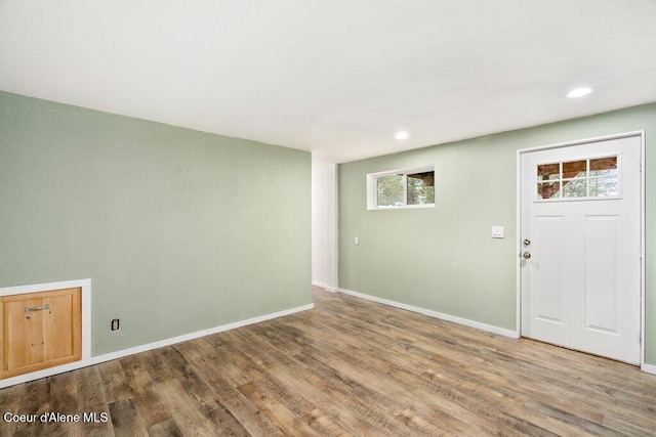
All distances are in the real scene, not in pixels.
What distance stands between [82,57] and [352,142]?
9.31ft

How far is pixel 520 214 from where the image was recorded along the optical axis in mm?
3465

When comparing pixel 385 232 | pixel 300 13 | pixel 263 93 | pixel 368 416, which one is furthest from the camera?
pixel 385 232

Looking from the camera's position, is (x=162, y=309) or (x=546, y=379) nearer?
(x=546, y=379)

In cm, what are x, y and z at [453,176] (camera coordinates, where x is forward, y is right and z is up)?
(404, 166, 55)

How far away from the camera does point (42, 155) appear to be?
2.62m

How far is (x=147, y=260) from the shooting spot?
3156 mm

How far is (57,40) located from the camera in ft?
5.73

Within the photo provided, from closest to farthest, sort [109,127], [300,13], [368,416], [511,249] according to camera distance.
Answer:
1. [300,13]
2. [368,416]
3. [109,127]
4. [511,249]

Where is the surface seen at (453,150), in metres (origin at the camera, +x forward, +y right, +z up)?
(4.03, 1.65, 0.89)

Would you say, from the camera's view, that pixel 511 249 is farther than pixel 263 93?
Yes

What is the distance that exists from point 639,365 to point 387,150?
3523 mm

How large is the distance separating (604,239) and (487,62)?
2234 millimetres

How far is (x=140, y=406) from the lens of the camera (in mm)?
2199

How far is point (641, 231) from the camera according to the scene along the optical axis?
9.00 feet

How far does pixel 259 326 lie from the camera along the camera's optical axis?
3836 millimetres

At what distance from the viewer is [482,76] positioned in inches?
85.7

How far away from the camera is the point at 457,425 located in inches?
79.0

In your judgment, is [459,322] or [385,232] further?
[385,232]

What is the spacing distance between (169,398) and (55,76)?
2496mm

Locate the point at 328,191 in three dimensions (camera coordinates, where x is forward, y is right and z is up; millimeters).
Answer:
(5754, 10, 501)

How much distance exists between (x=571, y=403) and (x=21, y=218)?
4.54 m

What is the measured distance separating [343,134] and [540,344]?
319 cm
